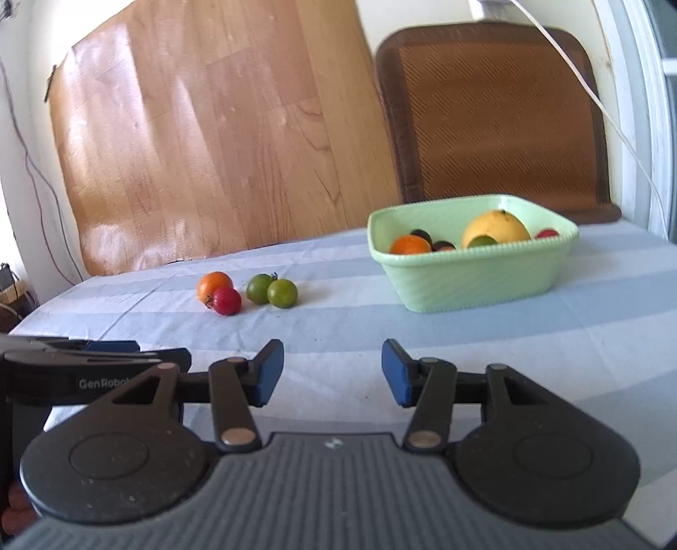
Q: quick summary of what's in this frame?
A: A black gripper faces a table with a striped cloth, with a few small round fruits on the left and a container of fruit on the right, in front of a wood-look panel and a brown woven chair back.
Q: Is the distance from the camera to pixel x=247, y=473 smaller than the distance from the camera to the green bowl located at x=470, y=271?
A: Yes.
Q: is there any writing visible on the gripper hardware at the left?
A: Yes, it says GenRobot.
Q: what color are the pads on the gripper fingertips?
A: Blue
